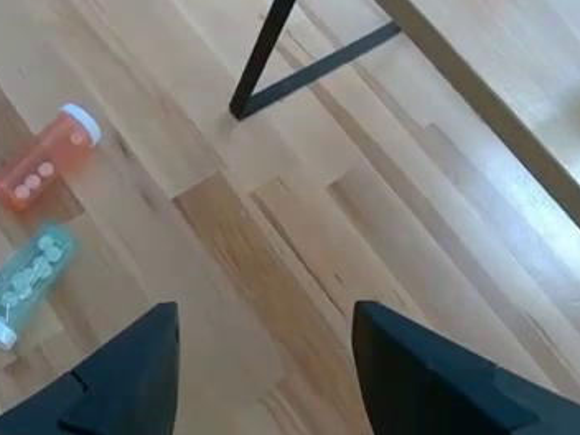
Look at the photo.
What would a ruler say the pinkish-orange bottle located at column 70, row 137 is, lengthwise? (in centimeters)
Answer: around 6.6 cm
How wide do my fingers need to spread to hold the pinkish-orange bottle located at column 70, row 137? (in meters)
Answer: around 0.024 m
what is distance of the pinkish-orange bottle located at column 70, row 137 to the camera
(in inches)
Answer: around 11.9 in
